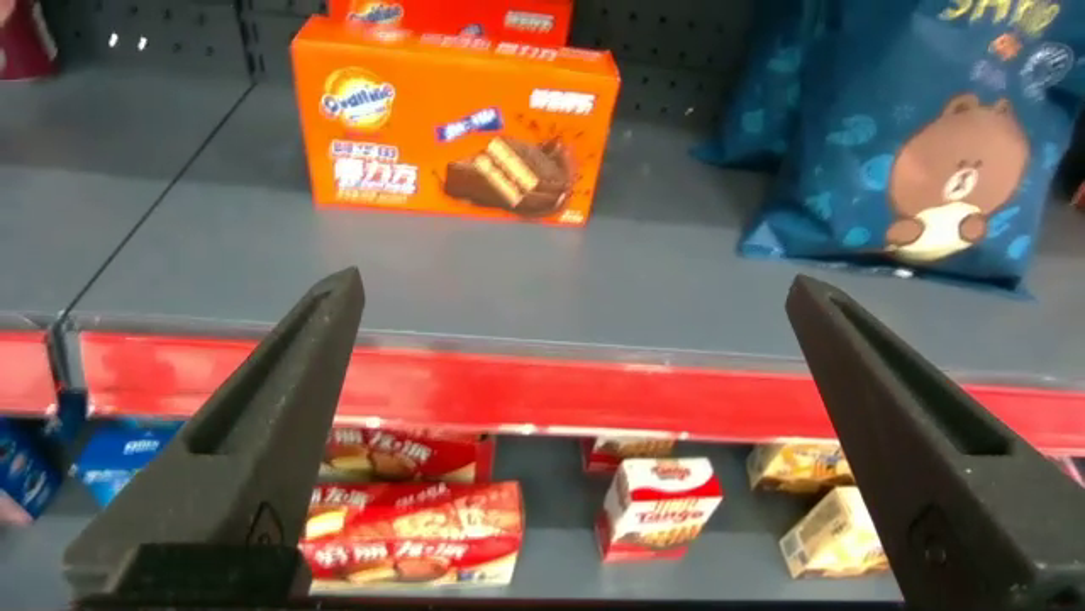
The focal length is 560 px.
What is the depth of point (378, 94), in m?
0.30
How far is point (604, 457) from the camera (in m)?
0.66
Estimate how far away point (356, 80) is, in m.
0.30
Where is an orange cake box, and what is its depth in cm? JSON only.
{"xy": [458, 121], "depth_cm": 31.0}
